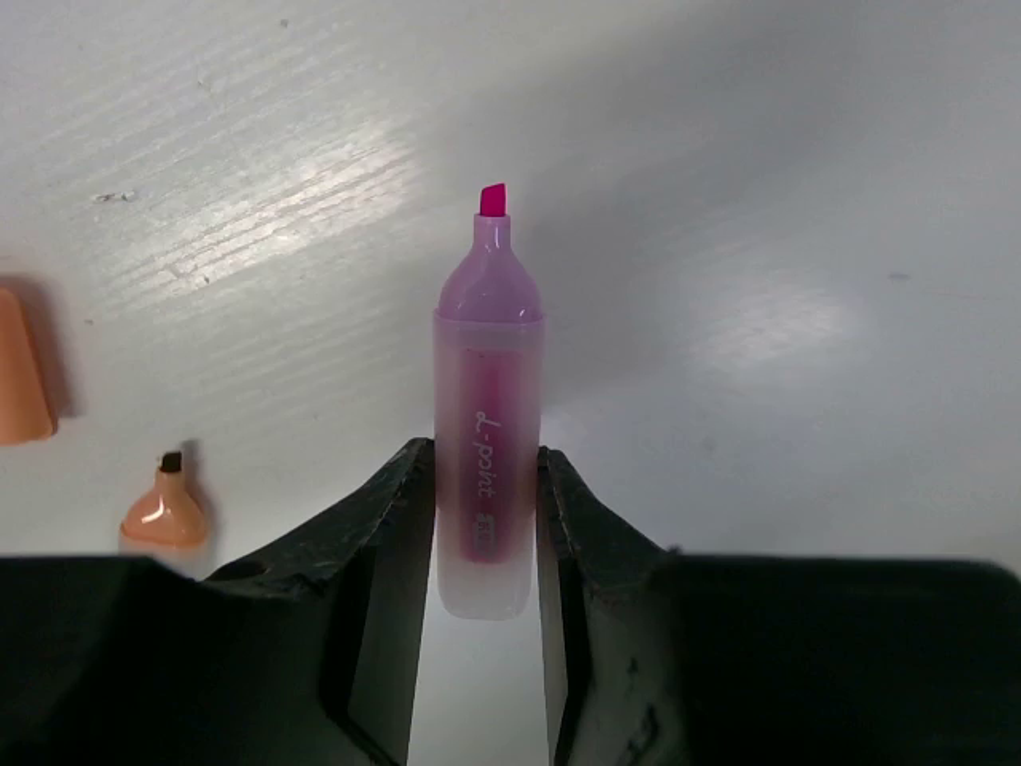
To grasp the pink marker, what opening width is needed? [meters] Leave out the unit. 0.022
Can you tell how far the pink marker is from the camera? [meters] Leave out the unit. 0.120
